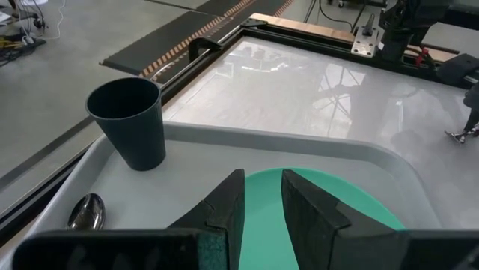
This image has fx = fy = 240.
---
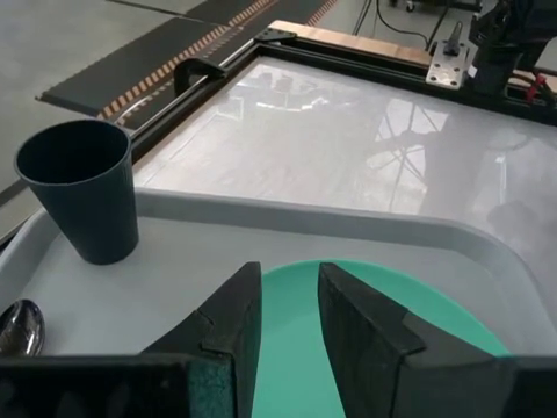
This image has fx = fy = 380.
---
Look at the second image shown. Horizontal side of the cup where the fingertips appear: right
